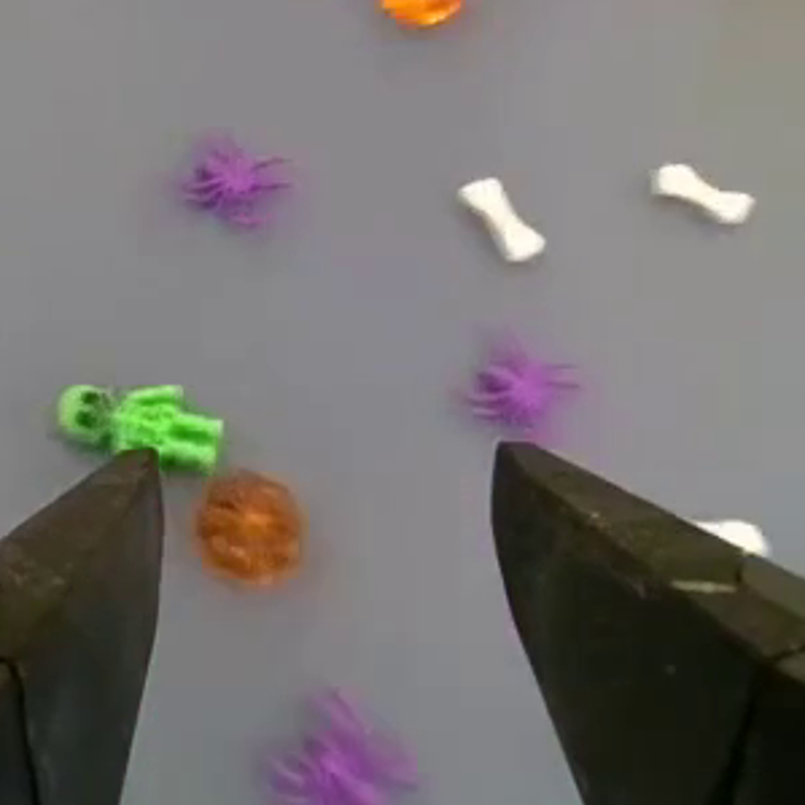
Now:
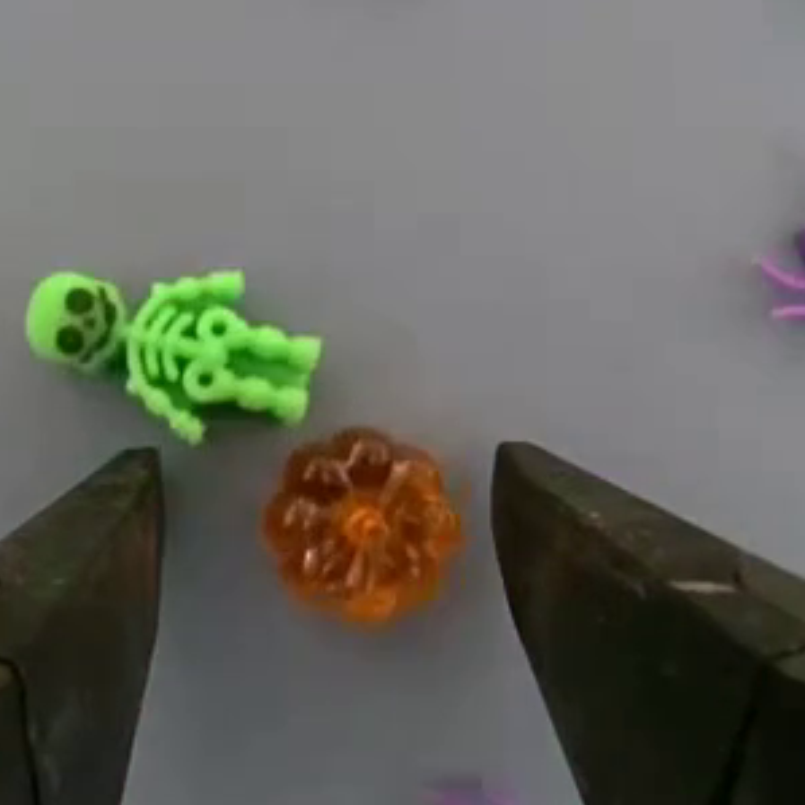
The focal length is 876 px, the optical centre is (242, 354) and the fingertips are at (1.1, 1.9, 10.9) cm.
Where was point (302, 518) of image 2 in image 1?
[219, 523]
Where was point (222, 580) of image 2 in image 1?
[171, 568]
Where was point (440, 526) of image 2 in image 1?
[298, 528]
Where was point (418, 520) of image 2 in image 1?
[286, 525]
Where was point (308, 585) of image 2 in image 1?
[223, 567]
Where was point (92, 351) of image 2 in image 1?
[98, 426]
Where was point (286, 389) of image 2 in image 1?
[204, 449]
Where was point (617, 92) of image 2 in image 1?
[375, 300]
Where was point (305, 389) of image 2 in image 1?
[215, 449]
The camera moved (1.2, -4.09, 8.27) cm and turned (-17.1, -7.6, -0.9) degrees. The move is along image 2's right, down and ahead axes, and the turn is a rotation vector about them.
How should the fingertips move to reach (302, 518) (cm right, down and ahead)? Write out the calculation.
Match in image 1: (219, 523)
Lens distortion: small
With the camera's turn undone = (219, 523) rotated by (17.1, 7.6, 0.9) degrees = (335, 259)
Parallax in y = 259 - 518 = -259 px
Pixels from centre = 259 - 354 = -95 px
Depth = (focal length × move down - pixels from centre × move ahead) / parallax = (876 × (-4.09) - (-95) × 8.27) / (-259) = (-3582.84 - (-785.65)) / (-259) = -2797.19 / (-259) = 10.8 cm
Right of the camera = (x - centre x) × depth / focal length = (302 - 242) × 10.8 / 876 = 0.7 cm
Down from the camera = (y - centre y) × depth / focal length = (518 - 354) × 10.8 / 876 = 2.0 cm
From the fingertips = (right, down, depth) - fingertips = (0.7, 2.0, 10.8) - (1.1, 1.9, 10.9) = (-0.4, 0.1, -0.1) cm
Would closing now pinch that exact spot? yes
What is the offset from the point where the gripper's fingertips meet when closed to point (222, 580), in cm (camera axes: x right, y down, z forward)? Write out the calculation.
Match in image 1: (171, 568)
Lens distortion: small
With the camera's turn undone = (171, 568) rotated by (17.1, 7.6, 0.9) degrees = (287, 302)
Parallax in y = 302 - 580 = -278 px
Pixels from centre = 302 - 354 = -52 px
Depth = (focal length × move down - pixels from centre × move ahead) / parallax = (876 × (-4.09) - (-52) × 8.27) / (-278) = (-3582.84 - (-430.04)) / (-278) = -3152.8 / (-278) = 11.3 cm
Right of the camera = (x - centre x) × depth / focal length = (222 - 242) × 11.3 / 876 = -0.3 cm
Down from the camera = (y - centre y) × depth / focal length = (580 - 354) × 11.3 / 876 = 2.9 cm
From the fingertips = (right, down, depth) - fingertips = (-0.3, 2.9, 11.3) - (1.1, 1.9, 10.9) = (-1.4, 1.0, 0.4) cm
Would closing now pinch that exact spot? maybe
